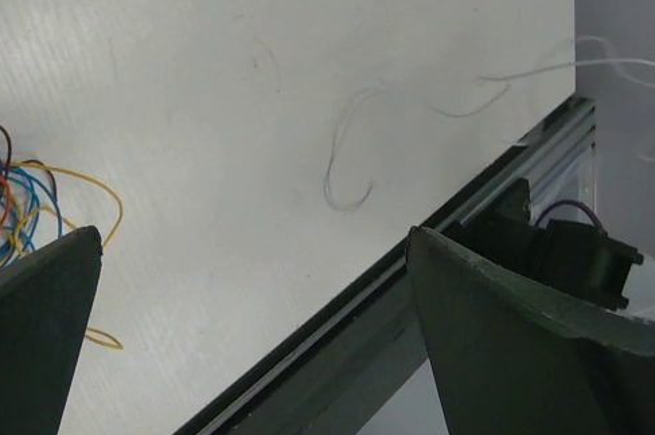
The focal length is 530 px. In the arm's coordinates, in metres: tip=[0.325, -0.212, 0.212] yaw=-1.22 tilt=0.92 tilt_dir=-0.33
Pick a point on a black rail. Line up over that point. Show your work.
Black rail: pixel (362, 330)
Spot straight below the gripper: (36, 150)
Gap right in the image ≈ 0.288 m
Gap up in the image ≈ -0.209 m
Image right, in the arm's axes = (cos(yaw), sin(yaw)) = (cos(-1.22), sin(-1.22)) = (0.344, -0.939)
Image up, in the arm's axes = (-sin(yaw), cos(yaw)) = (0.939, 0.344)
Move = gap right × image right + gap up × image up = 0.288 × (0.344, -0.939) + (-0.209) × (0.939, 0.344) = (-0.097, -0.342) m
Target = tip + move = (0.325, -0.212) + (-0.097, -0.342) = (0.228, -0.554) m
Distance to move = √((-0.097)² + (-0.342)²) = 0.355 m
Lined up before moving (within 0.02 m)? 0.355 ≥ 0.02, so no
